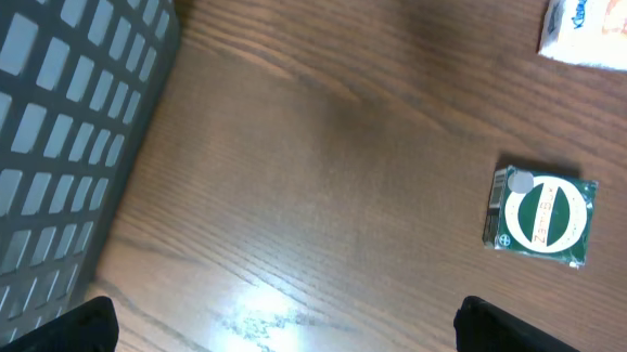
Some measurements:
What's the approach distance from the fingertips to the green round-label Zam-Buk box @ (541,201) (centimeters)? Answer: 15.8
Find the left/right offset of the green round-label Zam-Buk box @ (541,201) relative to the tips of the gripper. Give it in centimeters. Answer: right: 19.2
